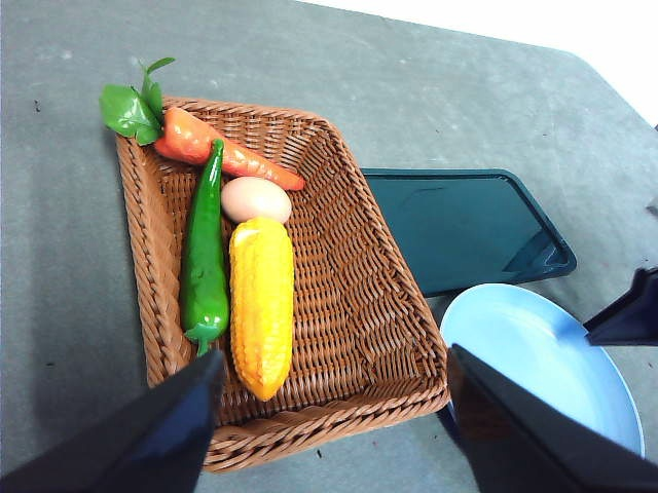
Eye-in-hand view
Let me know the length of the corn at (x=259, y=302).
(1) 0.072m
(2) 0.136m
(2)
Would you mind estimating how wide the corn at (x=259, y=302) is?
(1) 0.083m
(2) 0.043m
(3) 0.160m
(2)
Of the plate at (x=535, y=354) and the green pepper at (x=204, y=258), which sits deeper in the scene?
(1) the plate
(2) the green pepper
(1)
What's the distance from my viewpoint to the brown wicker basket at (x=401, y=375)?
(1) 0.173m
(2) 0.347m
(2)
how far away is the brown wicker basket at (x=401, y=375) from the plate at (x=535, y=354)
(1) 0.106m
(2) 0.182m
(2)
